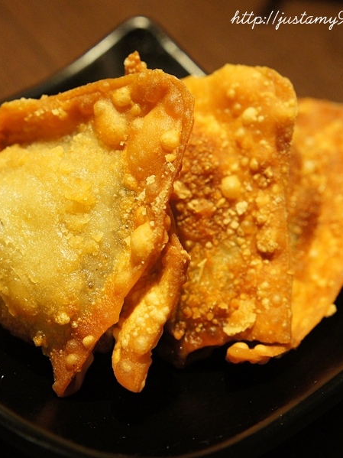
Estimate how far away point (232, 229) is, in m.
0.287
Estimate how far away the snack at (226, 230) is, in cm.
29.8
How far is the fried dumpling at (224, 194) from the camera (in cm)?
29.8
